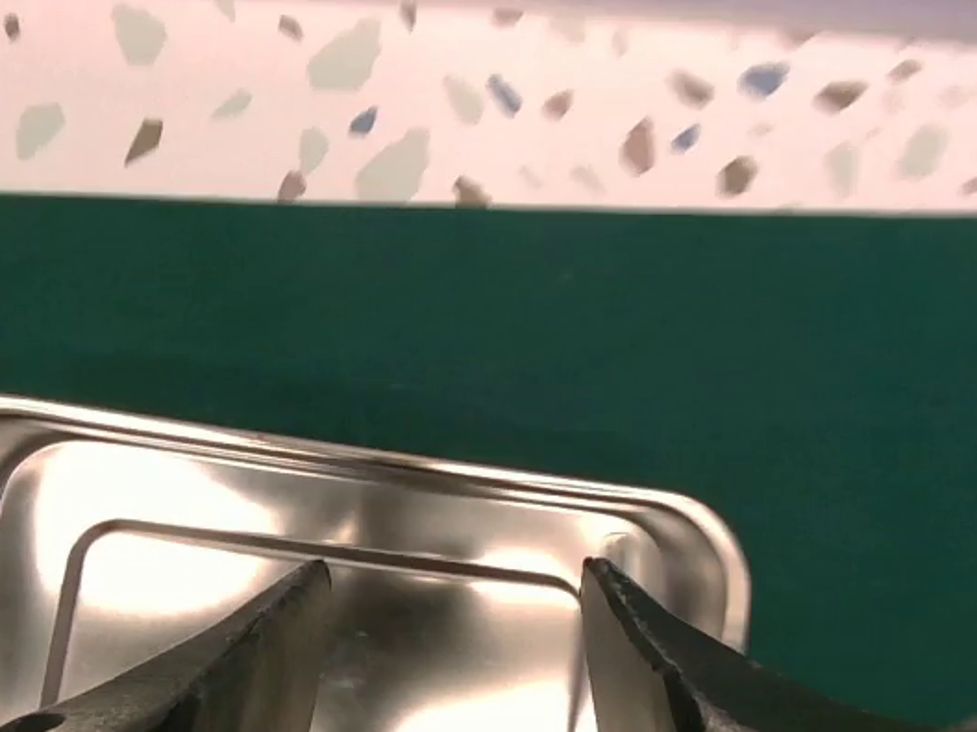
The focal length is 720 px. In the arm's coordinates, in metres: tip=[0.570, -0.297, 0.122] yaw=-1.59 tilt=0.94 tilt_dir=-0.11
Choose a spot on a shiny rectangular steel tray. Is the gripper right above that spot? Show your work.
Shiny rectangular steel tray: pixel (71, 540)
Where the gripper would land: (434, 547)
Error right in the picture ≈ -0.118 m
Error up in the picture ≈ 0.002 m
Picture right, in the arm's axes = (cos(yaw), sin(yaw)) = (cos(-1.59), sin(-1.59)) = (-0.019, -1.000)
Picture up, in the arm's axes = (-sin(yaw), cos(yaw)) = (1.000, -0.019)
Move = error right · picture right + error up · picture up = -0.118 · (-0.019, -1.000) + 0.002 · (1.000, -0.019) = (0.004, 0.118) m
Target = tip + move = (0.570, -0.297) + (0.004, 0.118) = (0.574, -0.179) m
Distance to move = √(0.004² + 0.118²) = 0.118 m
Lined up (within 0.02 m)? 0.118 ≥ 0.02, so no
